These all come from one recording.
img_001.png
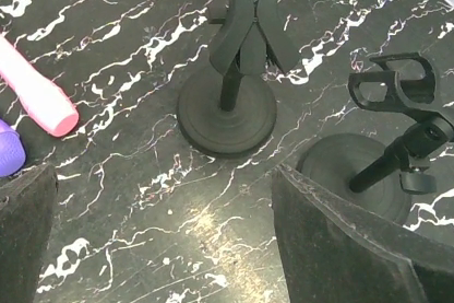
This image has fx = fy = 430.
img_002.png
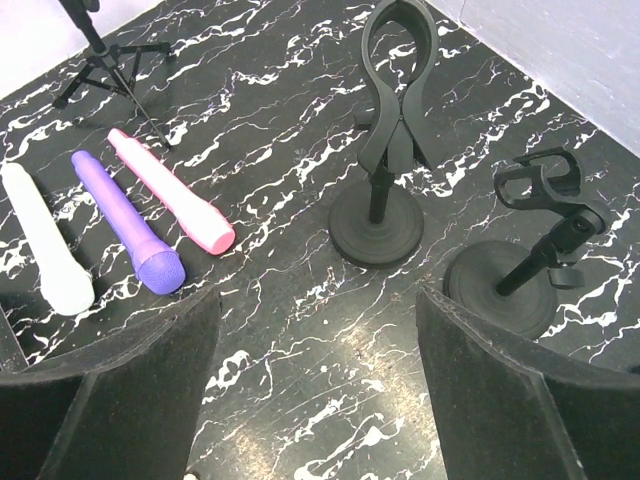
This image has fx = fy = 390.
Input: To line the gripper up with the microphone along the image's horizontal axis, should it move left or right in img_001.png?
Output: left
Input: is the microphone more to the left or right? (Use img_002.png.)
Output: left
